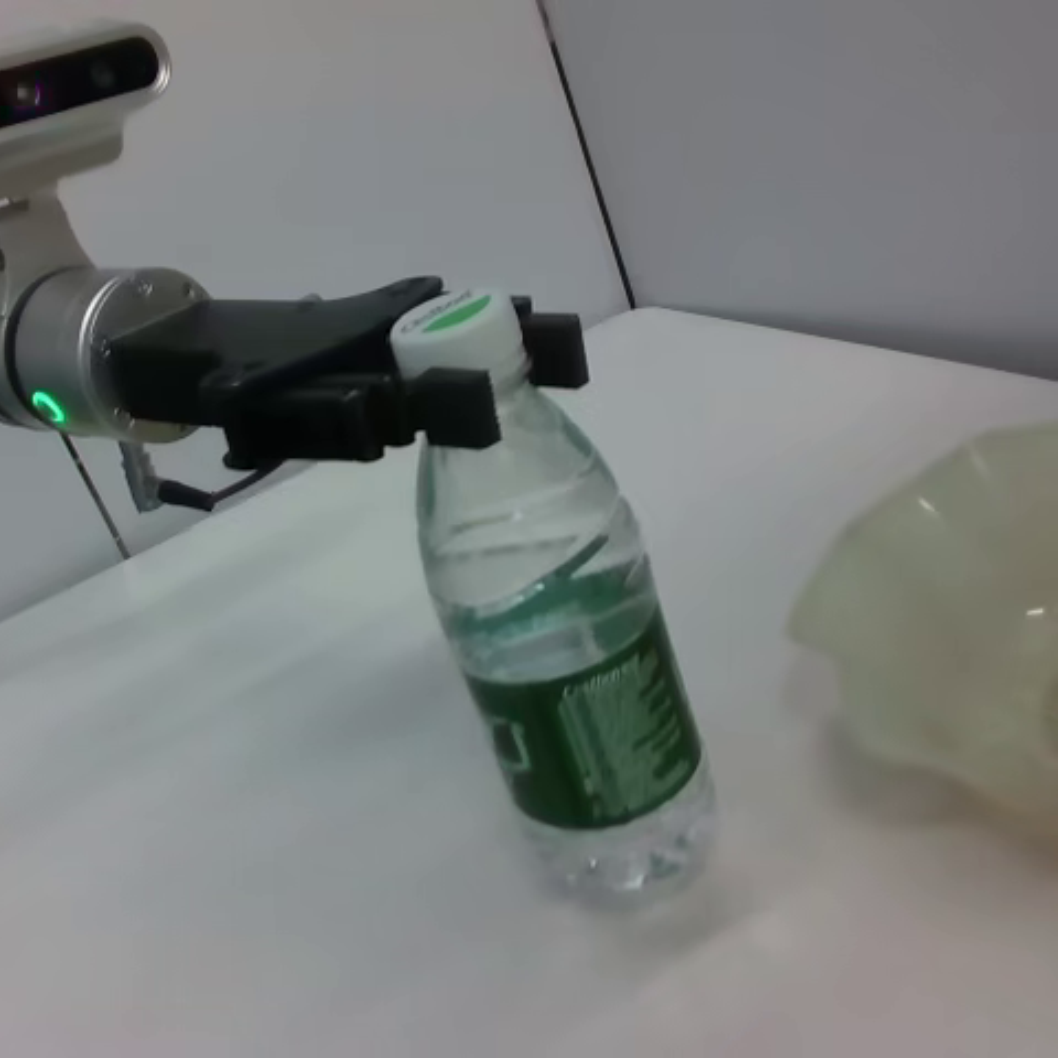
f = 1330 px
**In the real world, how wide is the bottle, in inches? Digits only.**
2.4

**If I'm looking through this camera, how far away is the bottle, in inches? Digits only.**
14.3

